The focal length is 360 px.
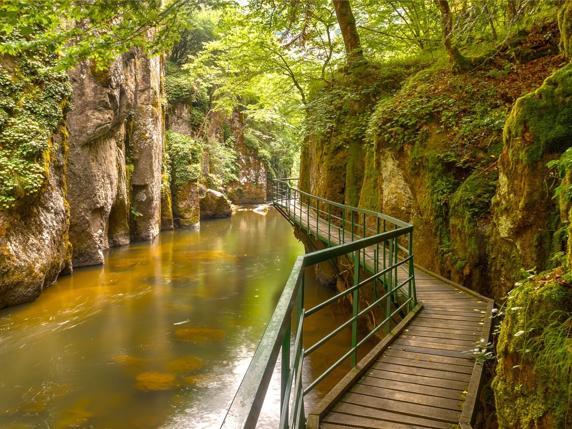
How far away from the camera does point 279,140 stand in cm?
3734

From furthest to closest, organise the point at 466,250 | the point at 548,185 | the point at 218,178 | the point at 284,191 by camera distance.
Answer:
the point at 218,178 > the point at 284,191 > the point at 466,250 > the point at 548,185

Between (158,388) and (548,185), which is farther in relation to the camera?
(158,388)

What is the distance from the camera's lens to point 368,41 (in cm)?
1275

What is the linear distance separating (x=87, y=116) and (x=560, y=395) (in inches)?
583

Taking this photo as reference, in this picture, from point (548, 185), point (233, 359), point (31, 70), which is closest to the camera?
point (548, 185)

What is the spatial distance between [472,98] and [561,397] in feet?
22.0

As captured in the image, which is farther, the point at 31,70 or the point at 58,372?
the point at 31,70

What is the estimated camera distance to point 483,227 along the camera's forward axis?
5.92 meters

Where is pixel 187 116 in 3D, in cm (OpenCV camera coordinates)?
(-737, -732, 2662)

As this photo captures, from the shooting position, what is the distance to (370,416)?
2.81 m

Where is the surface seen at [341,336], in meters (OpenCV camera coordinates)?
(1.30, 2.85, 8.48)

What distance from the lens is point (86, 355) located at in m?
7.26

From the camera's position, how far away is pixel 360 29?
14.3 m

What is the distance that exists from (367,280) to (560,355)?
156 cm

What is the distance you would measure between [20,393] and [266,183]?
32045 mm

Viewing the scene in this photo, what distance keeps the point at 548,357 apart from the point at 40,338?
30.2 ft

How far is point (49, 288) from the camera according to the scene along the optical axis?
1086cm

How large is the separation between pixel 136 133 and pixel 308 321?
14467mm

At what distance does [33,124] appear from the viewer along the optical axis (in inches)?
370

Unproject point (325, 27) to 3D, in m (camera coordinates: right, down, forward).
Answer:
(1.63, -7.88, 15.18)

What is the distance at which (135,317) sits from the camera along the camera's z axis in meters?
9.21

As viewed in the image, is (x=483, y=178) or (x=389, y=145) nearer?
(x=483, y=178)
